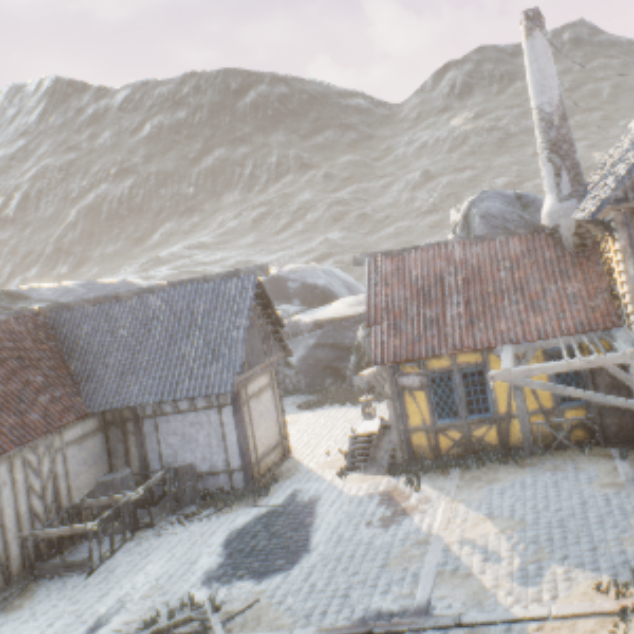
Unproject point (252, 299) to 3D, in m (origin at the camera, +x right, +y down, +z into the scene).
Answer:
(-1.79, -0.65, 20.58)

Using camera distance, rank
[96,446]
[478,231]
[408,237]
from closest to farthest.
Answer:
[96,446], [478,231], [408,237]

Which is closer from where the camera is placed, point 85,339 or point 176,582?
point 176,582

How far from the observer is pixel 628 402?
14446mm

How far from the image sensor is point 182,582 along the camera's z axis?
51.7ft

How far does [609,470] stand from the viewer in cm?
1594

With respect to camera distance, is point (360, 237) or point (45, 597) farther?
point (360, 237)

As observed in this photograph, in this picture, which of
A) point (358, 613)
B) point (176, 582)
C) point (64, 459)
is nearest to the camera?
point (358, 613)

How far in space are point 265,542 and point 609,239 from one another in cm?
1056

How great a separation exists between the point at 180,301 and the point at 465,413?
9125 millimetres

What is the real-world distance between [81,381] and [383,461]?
898 centimetres

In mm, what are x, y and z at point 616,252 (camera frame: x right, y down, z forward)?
(6858, -1445, 14738)

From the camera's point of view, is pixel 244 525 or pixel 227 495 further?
pixel 227 495

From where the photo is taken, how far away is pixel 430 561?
1389 cm

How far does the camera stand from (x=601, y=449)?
17.3 meters

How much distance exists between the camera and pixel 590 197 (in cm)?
1654

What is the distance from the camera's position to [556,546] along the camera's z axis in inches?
520

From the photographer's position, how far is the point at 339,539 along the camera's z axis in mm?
15890

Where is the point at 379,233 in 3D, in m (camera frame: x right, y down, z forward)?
(7.29, -9.63, 76.17)

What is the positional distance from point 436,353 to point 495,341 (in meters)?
1.60

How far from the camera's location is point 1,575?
17.5m

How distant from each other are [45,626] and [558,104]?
56.6 feet

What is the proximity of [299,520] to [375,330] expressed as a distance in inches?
201
